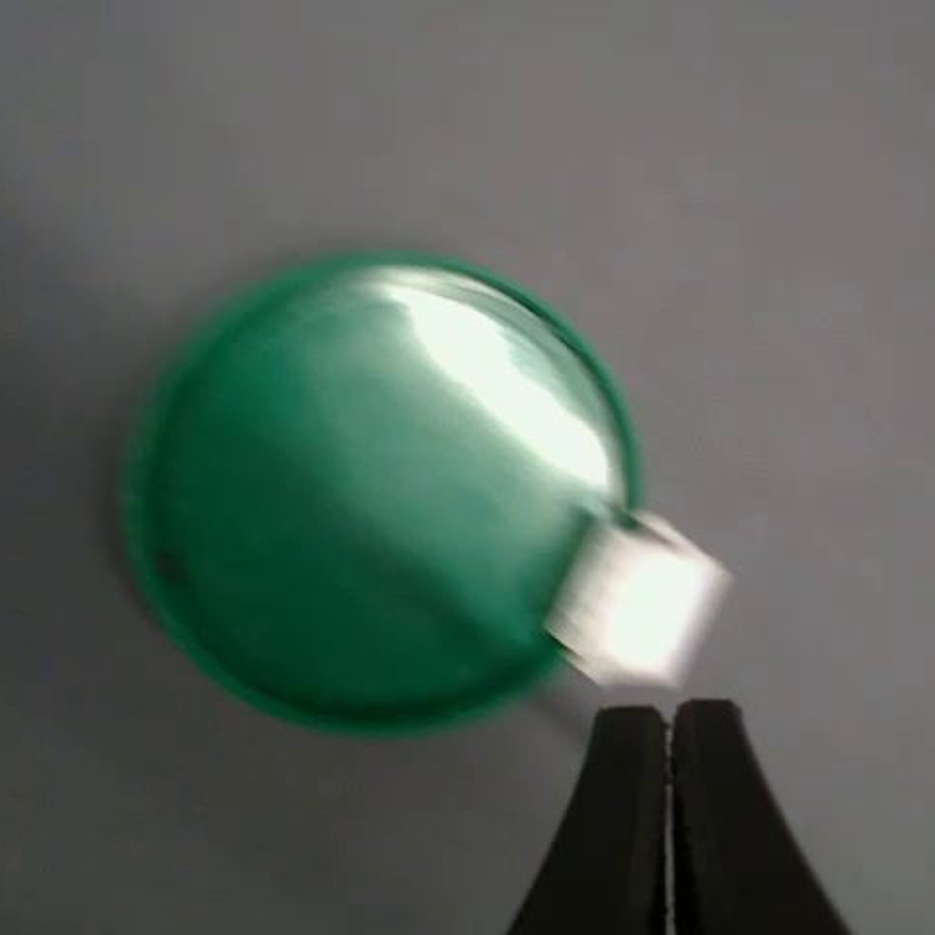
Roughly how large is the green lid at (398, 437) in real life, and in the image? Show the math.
True span ≈ 8.6 cm
Edges: (262, 707), (482, 273)
Span in the image = √((482 - 262)² + (707 - 273)²) = 487 px
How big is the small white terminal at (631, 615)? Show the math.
True span ≈ 3.2 cm
Edges: (598, 682), (675, 529)
Span in the image = √((675 - 598)² + (682 - 529)²) = 171 px
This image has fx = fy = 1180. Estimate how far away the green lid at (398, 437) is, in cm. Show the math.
Distance = focal length · true span / span in the image = 1180 · 8.6 / 487 = 20.8 cm
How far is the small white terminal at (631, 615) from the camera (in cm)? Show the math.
Distance = focal length · true span / span in the image = 1180 · 3.2 / 171 = 22.1 cm
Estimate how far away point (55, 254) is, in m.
0.199
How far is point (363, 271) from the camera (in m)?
0.206
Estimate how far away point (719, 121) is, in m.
0.217
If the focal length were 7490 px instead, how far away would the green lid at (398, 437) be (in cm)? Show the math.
Distance = focal length · true span / span in the image = 7490 · 8.6 / 487 = 132.3 cm
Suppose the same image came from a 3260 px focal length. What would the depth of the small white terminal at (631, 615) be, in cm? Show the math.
Distance = focal length · true span / span in the image = 3260 · 3.2 / 171 = 61.0 cm
